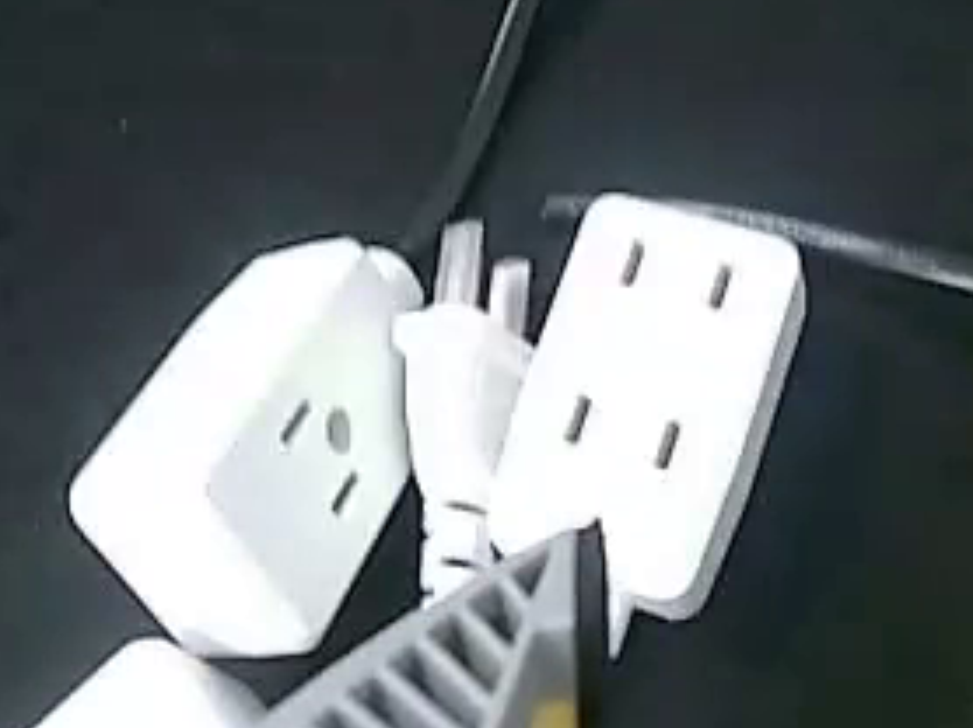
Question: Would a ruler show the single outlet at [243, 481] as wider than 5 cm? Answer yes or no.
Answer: no

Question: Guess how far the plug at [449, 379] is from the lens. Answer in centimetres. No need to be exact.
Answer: around 20 cm

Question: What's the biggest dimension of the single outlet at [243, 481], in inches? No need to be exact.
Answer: around 2 in

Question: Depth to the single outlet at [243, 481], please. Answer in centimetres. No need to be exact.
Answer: around 18 cm

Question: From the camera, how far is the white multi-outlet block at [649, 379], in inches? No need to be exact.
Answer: around 8 in

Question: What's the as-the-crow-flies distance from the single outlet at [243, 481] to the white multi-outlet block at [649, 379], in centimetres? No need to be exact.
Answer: around 5 cm

